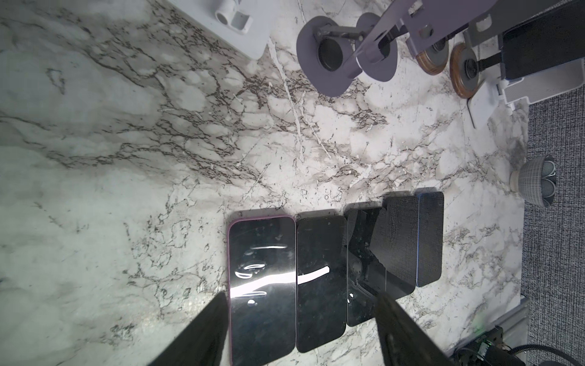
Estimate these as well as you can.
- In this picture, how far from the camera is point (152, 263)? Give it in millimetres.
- 173 mm
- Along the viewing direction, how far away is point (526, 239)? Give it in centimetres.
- 60.7 cm
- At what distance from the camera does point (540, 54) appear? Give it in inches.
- 12.1 in
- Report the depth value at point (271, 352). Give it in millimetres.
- 217 mm
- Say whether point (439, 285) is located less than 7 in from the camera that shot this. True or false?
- false
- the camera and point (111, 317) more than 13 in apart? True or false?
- false
